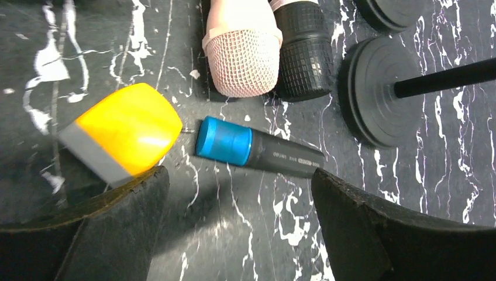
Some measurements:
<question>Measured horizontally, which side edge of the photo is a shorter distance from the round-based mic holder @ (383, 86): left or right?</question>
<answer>right</answer>
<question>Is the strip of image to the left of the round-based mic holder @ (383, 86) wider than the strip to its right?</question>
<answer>yes</answer>
